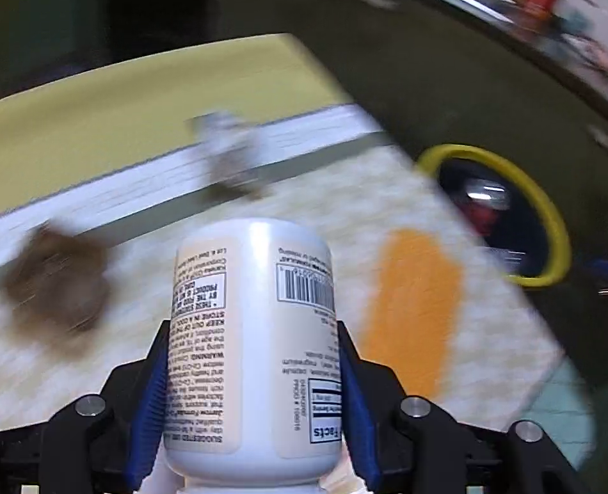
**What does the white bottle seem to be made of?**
The white bottle seems to be made of plastic.

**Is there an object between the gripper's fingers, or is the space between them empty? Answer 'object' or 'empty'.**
Object

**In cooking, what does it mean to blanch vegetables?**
Boil briefly, then cool quickly

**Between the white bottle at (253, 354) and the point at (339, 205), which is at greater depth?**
the point at (339, 205)

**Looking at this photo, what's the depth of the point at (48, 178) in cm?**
approx. 27.6 cm

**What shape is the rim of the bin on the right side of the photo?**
The bin's rim is round.

